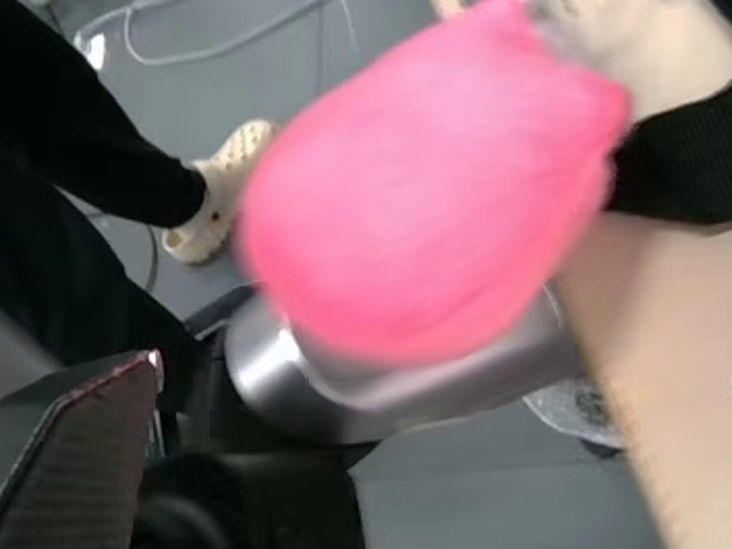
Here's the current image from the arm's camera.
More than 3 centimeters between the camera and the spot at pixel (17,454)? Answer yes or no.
Yes

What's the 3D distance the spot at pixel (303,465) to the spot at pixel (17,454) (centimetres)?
26.5

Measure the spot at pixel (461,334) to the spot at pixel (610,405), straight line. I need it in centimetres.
6.5

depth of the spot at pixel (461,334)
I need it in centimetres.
16.1

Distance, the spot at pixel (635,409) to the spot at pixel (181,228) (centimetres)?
111.0

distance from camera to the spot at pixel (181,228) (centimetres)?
124.9

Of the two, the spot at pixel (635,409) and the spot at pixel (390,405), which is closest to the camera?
spot at pixel (635,409)

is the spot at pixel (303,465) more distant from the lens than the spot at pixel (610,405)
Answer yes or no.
Yes

